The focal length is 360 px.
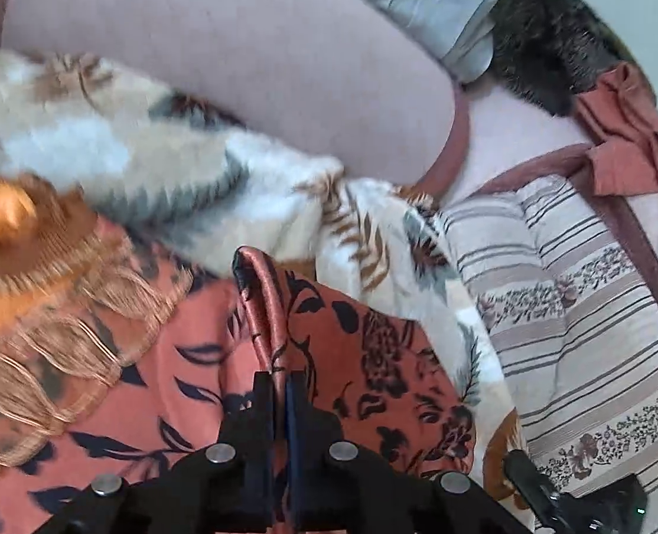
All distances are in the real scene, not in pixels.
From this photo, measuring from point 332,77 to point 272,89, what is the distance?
0.08m

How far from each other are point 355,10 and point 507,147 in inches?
15.48

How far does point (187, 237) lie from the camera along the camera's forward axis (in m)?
0.27

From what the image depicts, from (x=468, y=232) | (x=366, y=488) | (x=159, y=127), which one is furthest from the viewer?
(x=468, y=232)

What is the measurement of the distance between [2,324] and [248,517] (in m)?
0.16

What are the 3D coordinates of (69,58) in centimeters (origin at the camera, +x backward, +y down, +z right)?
(-25.5, -22.4, -25.3)

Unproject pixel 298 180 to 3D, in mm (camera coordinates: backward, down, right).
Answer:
(-410, -100, -33)

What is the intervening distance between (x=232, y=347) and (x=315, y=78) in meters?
0.35

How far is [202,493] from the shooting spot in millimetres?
59

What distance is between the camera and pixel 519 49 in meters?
0.54

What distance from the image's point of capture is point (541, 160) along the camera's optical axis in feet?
1.89

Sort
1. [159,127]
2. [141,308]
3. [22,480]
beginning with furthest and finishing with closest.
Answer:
[159,127], [141,308], [22,480]

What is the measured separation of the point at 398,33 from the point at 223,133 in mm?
313

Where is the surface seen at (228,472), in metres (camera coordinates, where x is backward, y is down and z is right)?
(-0.068, 0.045, -0.021)

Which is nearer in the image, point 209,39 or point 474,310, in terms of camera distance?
point 209,39

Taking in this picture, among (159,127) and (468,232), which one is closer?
(159,127)

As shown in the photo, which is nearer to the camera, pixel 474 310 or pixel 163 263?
pixel 163 263

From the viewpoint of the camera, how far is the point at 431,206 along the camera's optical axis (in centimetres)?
61.7

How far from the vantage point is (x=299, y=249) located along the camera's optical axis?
345 mm

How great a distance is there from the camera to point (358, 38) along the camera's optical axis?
0.41 m

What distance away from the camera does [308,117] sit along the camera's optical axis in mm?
438

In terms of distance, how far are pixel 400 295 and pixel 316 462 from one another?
0.36 m

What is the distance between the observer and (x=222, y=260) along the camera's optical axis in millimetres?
283
